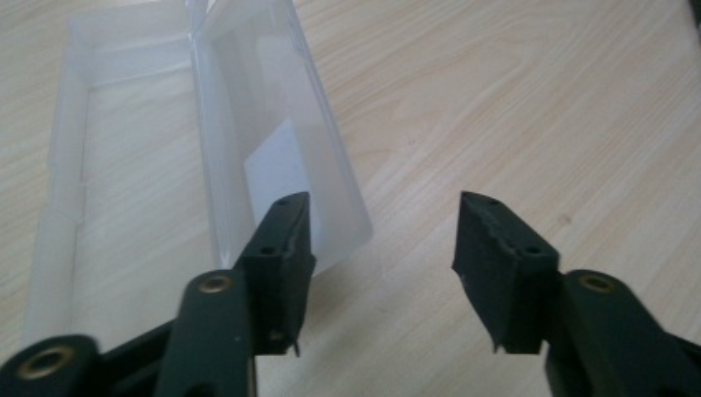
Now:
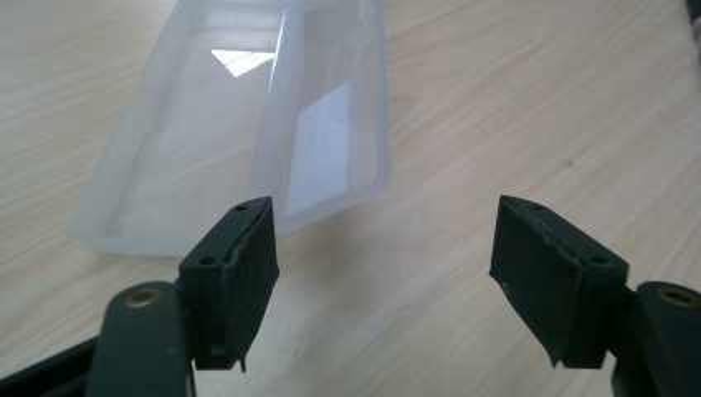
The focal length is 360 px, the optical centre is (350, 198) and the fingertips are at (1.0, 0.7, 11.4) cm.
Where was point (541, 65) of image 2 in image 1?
[530, 94]
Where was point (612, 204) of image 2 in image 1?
[620, 268]
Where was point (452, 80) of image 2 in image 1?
[429, 122]
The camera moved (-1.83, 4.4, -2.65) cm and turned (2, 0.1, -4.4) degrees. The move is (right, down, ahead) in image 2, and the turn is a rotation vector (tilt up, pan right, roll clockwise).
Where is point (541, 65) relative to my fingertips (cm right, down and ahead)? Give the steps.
Same point in image 1: (530, 94)
Lens distortion: small
Corrected for the turn = (530, 94) rotated by (-2, -0.1, 4.4) degrees = (535, 121)
Shift in y = 121 − 65 = 56 px
Pixels from centre = 121 − 198 = -77 px
Depth = (focal length × move down − pixels from centre × move ahead) / shift = (360 × 4.4 − (-77) × (-2.65)) / 56 = (1584 − 204.05) / 56 = 1379.95 / 56 = 24.6 cm
Right of the camera ≈ 13.2 cm
Down from the camera ≈ -9.2 cm
Offset = (right, down, depth) − fingertips = (13.2, -9.2, 24.6) − (1.0, 0.7, 11.4) = (12.2, -9.9, 13.2) cm
Between the fingers? no
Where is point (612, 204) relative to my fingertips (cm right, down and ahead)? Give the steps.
Same point in image 1: (620, 268)
Lens distortion: small
Corrected for the turn = (620, 268) rotated by (-2, -0.1, 4.4) degrees = (615, 302)
Shift in y = 302 − 204 = 98 px
Pixels from centre = 302 − 198 = 104 px
Depth = (focal length × move down − pixels from centre × move ahead) / shift = (360 × 4.4 − 104 × (-2.65)) / 98 = (1584 − (-275.6)) / 98 = 1859.6 / 98 = 19.0 cm
Right of the camera ≈ 14.0 cm
Down from the camera ≈ 0.3 cm
Offset = (right, down, depth) − fingertips = (14.0, 0.3, 19.0) − (1.0, 0.7, 11.4) = (13.0, -0.4, 7.6) cm
Between the fingers? no
